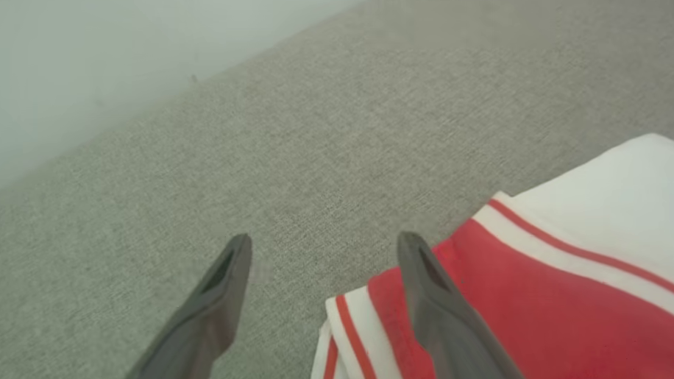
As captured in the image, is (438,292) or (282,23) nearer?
(438,292)

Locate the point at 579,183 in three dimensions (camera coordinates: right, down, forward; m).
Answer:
(0.107, -0.002, 0.162)

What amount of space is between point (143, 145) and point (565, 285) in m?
0.211

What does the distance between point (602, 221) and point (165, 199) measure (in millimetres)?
190

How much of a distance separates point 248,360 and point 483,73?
0.200 m

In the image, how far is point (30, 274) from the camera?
0.143m

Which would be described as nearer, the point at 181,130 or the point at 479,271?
the point at 479,271

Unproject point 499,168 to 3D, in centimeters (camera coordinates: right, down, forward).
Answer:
(7.7, -1.0, 17.4)

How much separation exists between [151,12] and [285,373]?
1.064ft

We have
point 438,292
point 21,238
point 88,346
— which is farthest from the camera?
point 21,238

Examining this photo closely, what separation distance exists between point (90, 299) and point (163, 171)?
7.2 centimetres

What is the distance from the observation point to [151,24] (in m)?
0.319

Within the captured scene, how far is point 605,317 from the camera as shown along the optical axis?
123 millimetres

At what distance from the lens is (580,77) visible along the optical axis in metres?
0.218

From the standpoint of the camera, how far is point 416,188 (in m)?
0.166

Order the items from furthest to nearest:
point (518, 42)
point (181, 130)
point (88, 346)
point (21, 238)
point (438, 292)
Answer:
point (518, 42) → point (181, 130) → point (21, 238) → point (88, 346) → point (438, 292)

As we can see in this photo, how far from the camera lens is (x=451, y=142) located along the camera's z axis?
0.185m

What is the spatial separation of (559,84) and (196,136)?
0.205m

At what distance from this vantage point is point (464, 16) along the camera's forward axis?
0.265 metres

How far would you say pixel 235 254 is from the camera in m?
0.096

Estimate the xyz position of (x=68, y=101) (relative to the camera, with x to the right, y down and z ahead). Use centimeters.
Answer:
(-23.2, -7.7, 30.3)

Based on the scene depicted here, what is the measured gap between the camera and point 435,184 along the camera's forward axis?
0.168 meters
